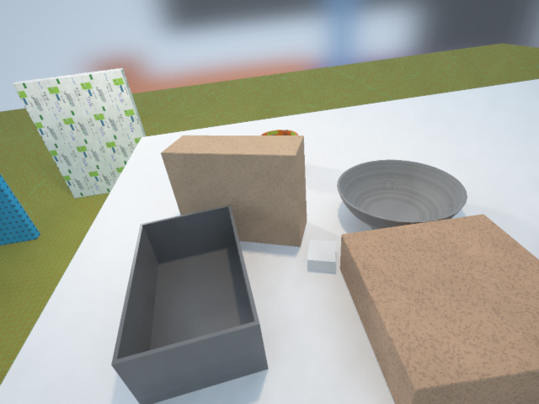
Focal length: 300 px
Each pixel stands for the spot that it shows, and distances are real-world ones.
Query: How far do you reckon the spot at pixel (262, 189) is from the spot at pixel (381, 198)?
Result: 0.21 metres
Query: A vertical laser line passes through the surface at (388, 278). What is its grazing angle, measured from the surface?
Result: 90°
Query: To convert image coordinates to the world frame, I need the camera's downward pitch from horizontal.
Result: 33°
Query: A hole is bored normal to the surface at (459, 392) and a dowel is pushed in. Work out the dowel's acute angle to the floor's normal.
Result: 90°
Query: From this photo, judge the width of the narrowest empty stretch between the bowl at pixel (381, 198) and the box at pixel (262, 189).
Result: 0.04 metres
